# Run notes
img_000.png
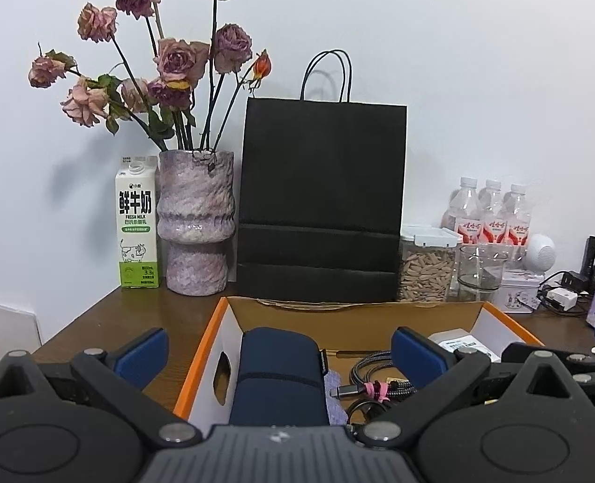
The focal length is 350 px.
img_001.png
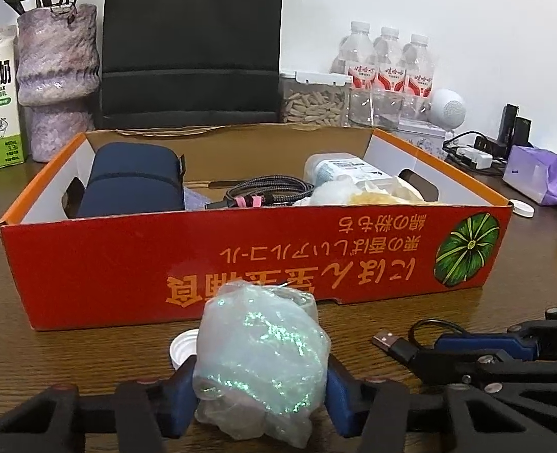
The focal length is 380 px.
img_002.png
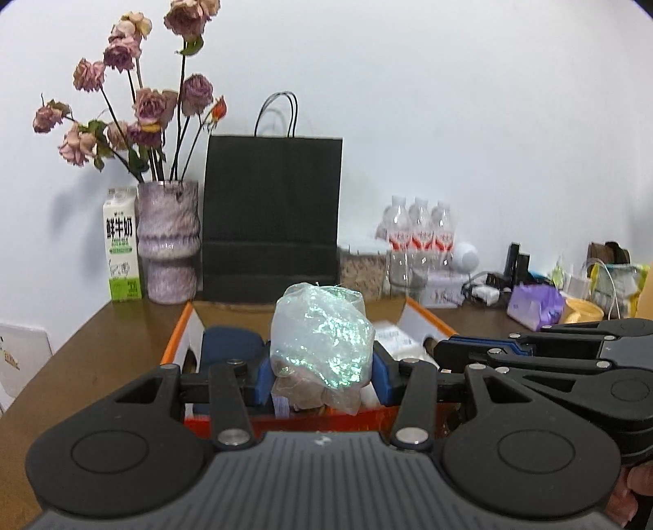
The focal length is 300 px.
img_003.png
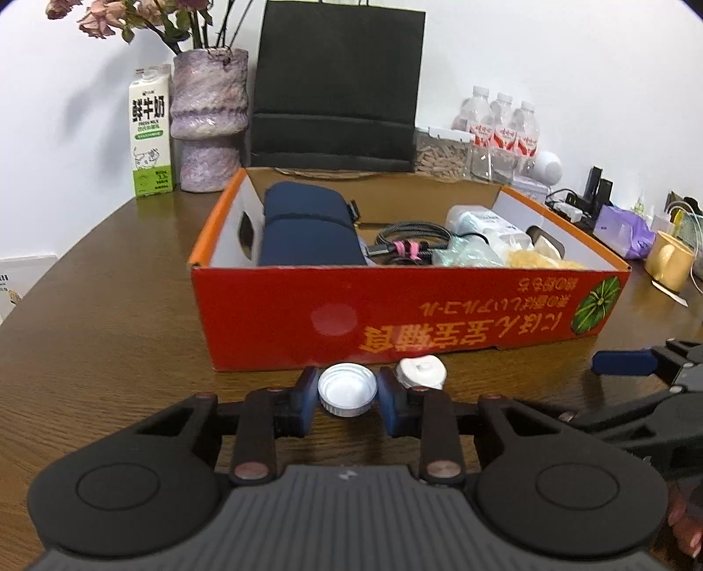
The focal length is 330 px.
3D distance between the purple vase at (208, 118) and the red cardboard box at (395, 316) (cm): 43.3
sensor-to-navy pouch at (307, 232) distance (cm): 21.0
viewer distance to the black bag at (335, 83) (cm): 42.4
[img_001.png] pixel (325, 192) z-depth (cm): 28.6
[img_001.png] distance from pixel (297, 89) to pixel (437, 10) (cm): 37.6
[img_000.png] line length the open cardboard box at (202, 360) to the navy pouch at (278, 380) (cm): 6.2
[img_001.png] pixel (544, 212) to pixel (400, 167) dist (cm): 28.7
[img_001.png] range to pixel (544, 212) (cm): 46.9
